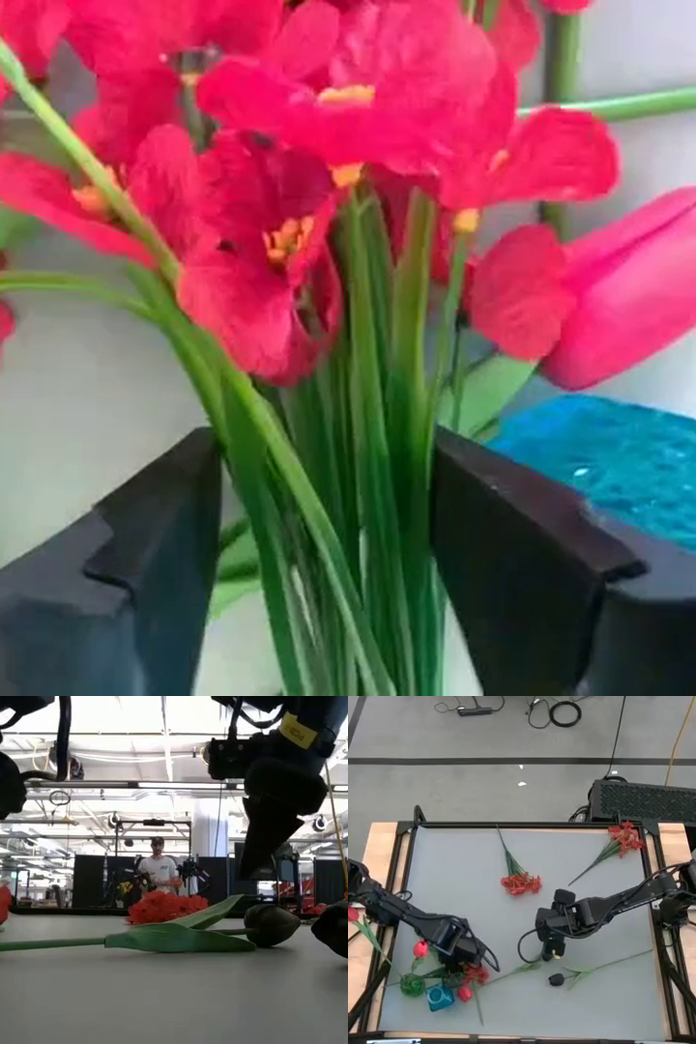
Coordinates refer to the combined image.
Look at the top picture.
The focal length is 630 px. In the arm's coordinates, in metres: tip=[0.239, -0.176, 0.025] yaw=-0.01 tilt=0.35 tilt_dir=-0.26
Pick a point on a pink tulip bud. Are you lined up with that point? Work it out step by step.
Pink tulip bud: pixel (648, 271)
Where the gripper would land: (314, 463)
Gap right in the picture ≈ 0.063 m
Gap up in the picture ≈ 0.030 m
Picture right, in the arm's axes = (cos(yaw), sin(yaw)) = (cos(-0.01), sin(-0.01)) = (1.000, -0.010)
Picture up, in the arm's axes = (-sin(yaw), cos(yaw)) = (0.010, 1.000)
Move = gap right * picture right + gap up * picture up = 0.063 * (1.000, -0.010) + 0.030 * (0.010, 1.000) = (0.063, 0.029) m
Goal = tip + move = (0.239, -0.176) + (0.063, 0.029) = (0.302, -0.147) m
Length of the move = sqrt(0.063^2 + 0.029^2) = 0.069 m
Lined up (within 0.02 m)? 0.069 >= 0.02, so no
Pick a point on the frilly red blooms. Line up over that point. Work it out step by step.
Frilly red blooms: pixel (271, 174)
Where the gripper would land: (314, 463)
Gap right in the picture ≈ -0.008 m
Gap up in the picture ≈ 0.050 m
Picture right, in the arm's axes = (cos(yaw), sin(yaw)) = (cos(-0.01), sin(-0.01)) = (1.000, -0.010)
Picture up, in the arm's axes = (-sin(yaw), cos(yaw)) = (0.010, 1.000)
Move = gap right * picture right + gap up * picture up = -0.008 * (1.000, -0.010) + 0.050 * (0.010, 1.000) = (-0.007, 0.050) m
Goal = tip + move = (0.239, -0.176) + (-0.007, 0.050) = (0.232, -0.126) m
Length of the move = sqrt((-0.007)^2 + 0.050^2) = 0.050 m
Lined up already (within 0.02 m)? 0.050 >= 0.02, so no
